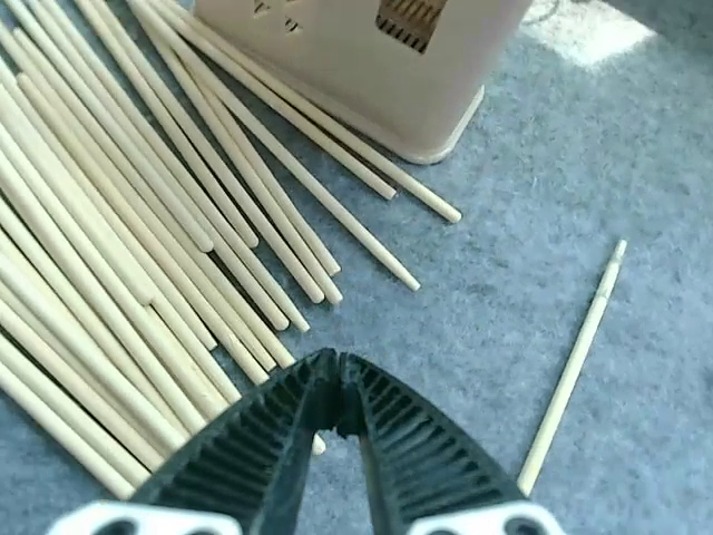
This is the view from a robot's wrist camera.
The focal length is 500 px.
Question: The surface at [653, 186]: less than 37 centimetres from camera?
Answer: Yes.

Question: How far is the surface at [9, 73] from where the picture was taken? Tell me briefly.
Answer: About 21 centimetres.

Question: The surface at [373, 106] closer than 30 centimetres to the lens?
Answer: Yes.

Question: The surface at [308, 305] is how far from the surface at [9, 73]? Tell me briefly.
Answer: Roughly 16 centimetres.

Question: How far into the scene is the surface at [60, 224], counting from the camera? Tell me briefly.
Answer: About 19 centimetres.

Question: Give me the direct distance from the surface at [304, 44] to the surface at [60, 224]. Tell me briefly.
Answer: About 12 centimetres apart.

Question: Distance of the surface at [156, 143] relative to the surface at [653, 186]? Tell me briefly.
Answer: Approximately 24 centimetres.

